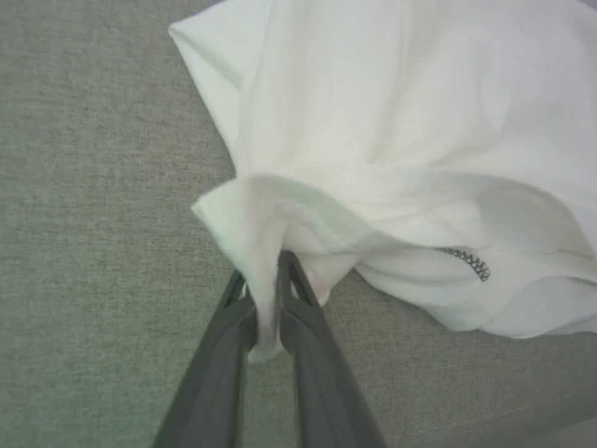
depth of the spot at <192, 157>
(in mm) Leave out the unit.

125

depth of the spot at <155, 222>
(in mm) Leave out the unit.

116

depth of the spot at <63, 154>
(in mm) Leave out the unit.

110

depth of the spot at <82, 317>
(in mm) Leave out the unit.

102

